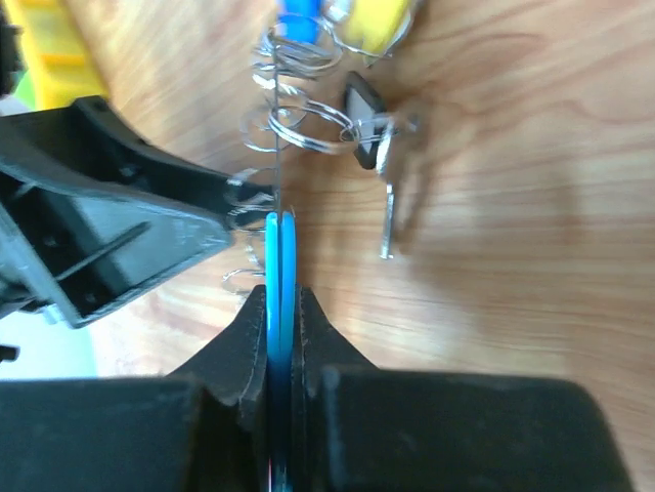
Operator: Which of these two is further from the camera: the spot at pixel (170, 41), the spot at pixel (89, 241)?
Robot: the spot at pixel (170, 41)
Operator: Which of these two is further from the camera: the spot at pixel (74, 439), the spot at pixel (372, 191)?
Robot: the spot at pixel (372, 191)
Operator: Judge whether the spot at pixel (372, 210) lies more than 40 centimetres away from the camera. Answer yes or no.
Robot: no
